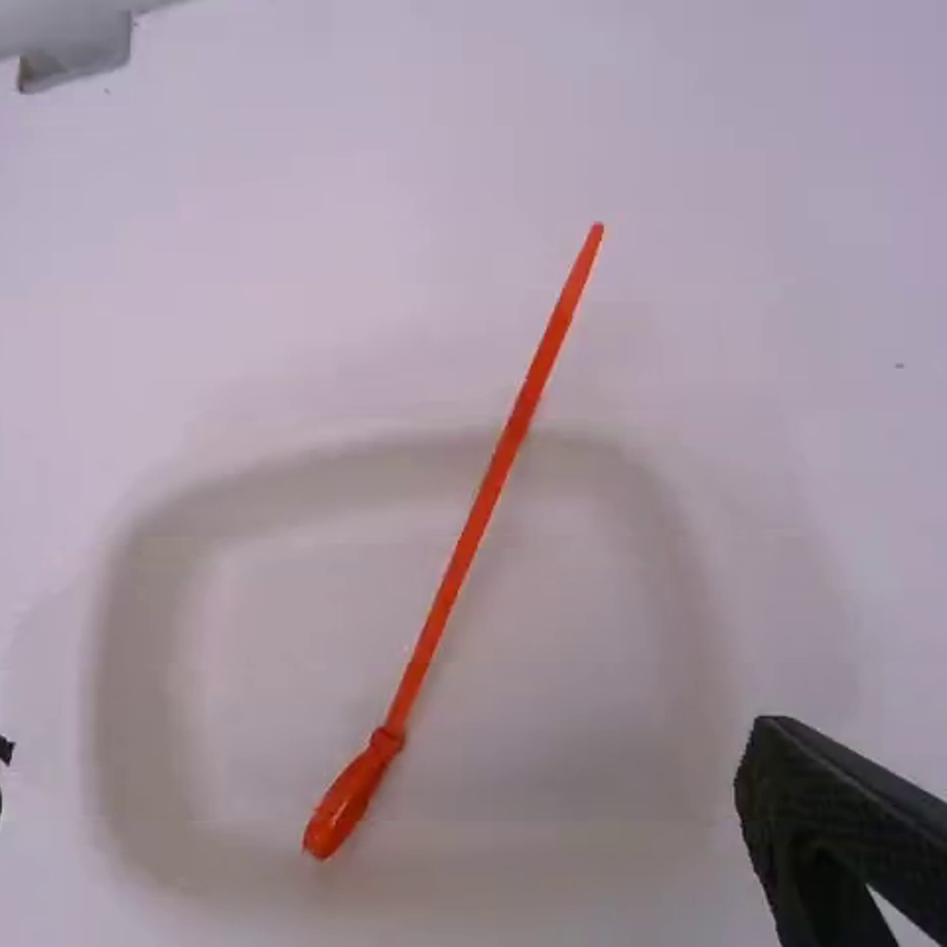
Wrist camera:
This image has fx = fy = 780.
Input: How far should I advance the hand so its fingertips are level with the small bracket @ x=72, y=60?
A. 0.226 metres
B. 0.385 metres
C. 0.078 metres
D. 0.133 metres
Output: B. 0.385 metres
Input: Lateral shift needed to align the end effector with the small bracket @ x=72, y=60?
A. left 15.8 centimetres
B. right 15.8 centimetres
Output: A. left 15.8 centimetres
